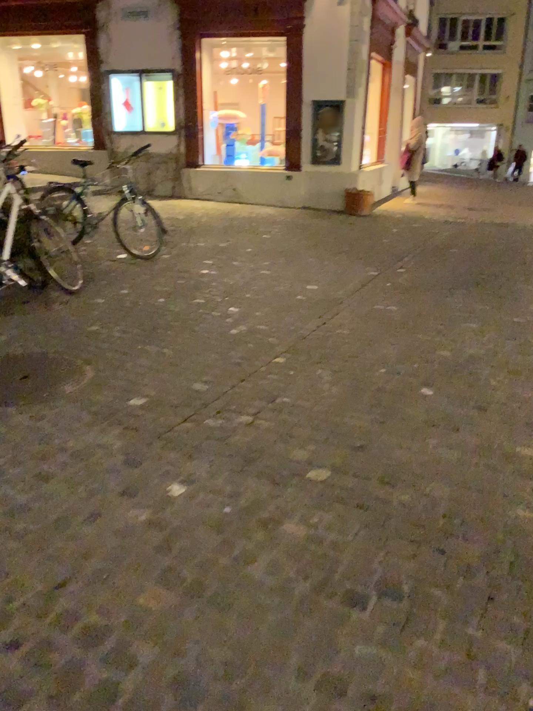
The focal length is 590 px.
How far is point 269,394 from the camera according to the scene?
322 cm

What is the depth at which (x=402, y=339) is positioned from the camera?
4.05 metres

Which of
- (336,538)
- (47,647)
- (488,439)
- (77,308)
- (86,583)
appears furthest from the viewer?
(77,308)

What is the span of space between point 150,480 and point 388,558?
39.0 inches

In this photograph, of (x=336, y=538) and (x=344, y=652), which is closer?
(x=344, y=652)

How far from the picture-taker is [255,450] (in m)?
2.62

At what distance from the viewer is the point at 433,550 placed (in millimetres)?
1983

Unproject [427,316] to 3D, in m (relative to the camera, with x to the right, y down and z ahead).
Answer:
(1.23, -0.24, 4.48)

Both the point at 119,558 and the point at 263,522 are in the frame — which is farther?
the point at 263,522

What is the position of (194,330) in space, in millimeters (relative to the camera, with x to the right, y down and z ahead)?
(-512, -124, 4246)

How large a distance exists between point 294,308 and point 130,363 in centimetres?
164

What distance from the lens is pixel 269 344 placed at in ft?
13.2

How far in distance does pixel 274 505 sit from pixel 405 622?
0.68 m

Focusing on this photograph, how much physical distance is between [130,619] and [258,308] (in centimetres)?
333

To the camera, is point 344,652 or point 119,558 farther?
point 119,558

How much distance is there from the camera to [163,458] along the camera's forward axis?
255 cm

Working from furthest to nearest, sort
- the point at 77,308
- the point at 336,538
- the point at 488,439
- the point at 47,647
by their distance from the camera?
the point at 77,308 > the point at 488,439 > the point at 336,538 > the point at 47,647

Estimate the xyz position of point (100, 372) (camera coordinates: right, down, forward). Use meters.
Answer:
(-0.98, 0.14, 3.48)

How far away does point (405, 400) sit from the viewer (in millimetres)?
3164

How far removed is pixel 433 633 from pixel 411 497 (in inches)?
27.8

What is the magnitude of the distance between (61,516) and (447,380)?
221cm

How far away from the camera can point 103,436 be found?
2727mm

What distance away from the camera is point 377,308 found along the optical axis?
15.5 ft
